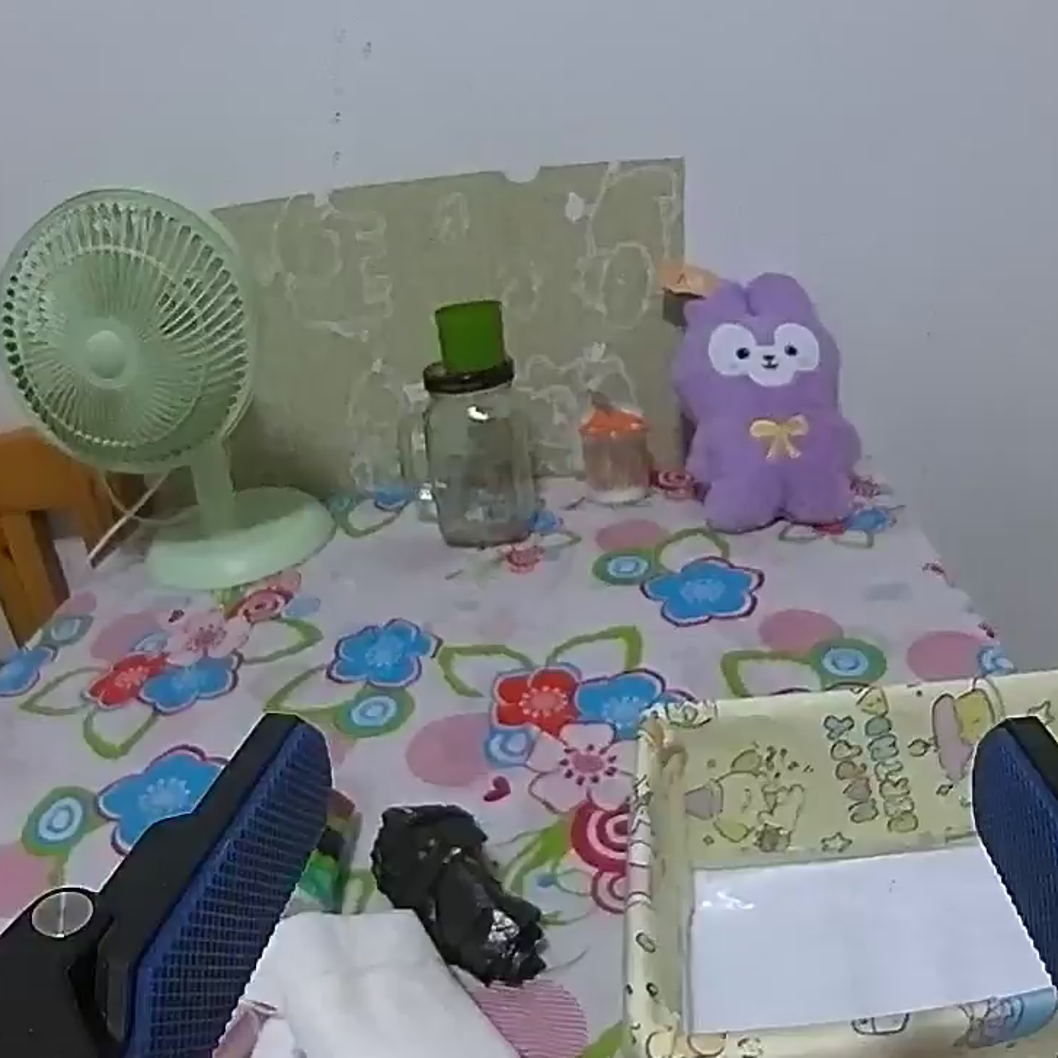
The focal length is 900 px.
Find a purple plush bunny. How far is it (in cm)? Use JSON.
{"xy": [757, 370], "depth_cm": 70.5}
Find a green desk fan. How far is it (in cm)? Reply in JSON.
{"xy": [127, 297], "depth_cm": 52.9}
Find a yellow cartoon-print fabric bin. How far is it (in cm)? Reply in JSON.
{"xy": [846, 770], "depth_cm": 34.0}
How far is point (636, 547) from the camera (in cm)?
68.7
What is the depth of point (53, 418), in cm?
56.4
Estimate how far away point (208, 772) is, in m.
0.451
